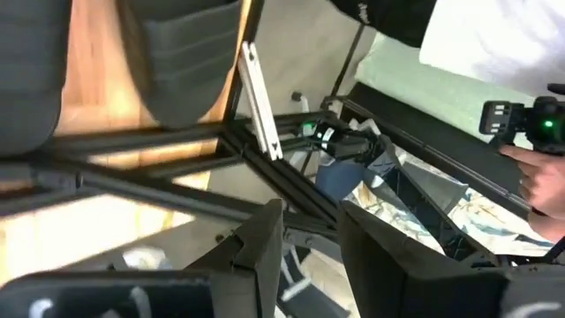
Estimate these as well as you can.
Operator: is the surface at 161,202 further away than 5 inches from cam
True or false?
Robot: True
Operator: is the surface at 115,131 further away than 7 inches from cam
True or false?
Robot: True
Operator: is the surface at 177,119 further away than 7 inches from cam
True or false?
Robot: True
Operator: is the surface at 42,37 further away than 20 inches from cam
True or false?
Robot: False
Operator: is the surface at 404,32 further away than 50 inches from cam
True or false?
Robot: False
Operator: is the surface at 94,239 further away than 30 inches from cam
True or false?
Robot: False
